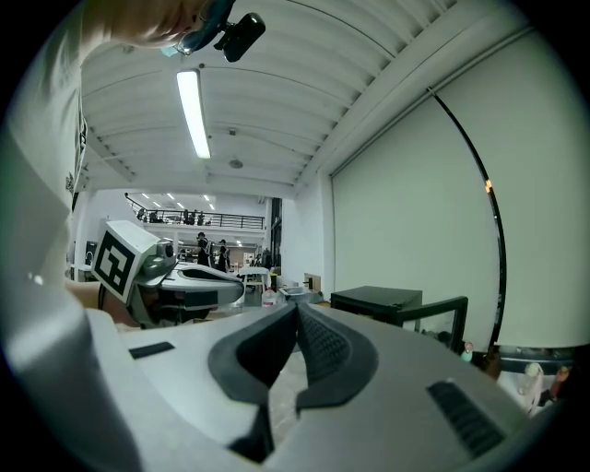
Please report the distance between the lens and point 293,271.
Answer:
10.3 ft
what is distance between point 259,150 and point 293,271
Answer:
8.3 ft
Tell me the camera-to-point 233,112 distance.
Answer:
4.4 ft
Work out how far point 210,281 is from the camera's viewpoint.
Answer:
0.5 ft
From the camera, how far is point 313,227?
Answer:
7.6 ft
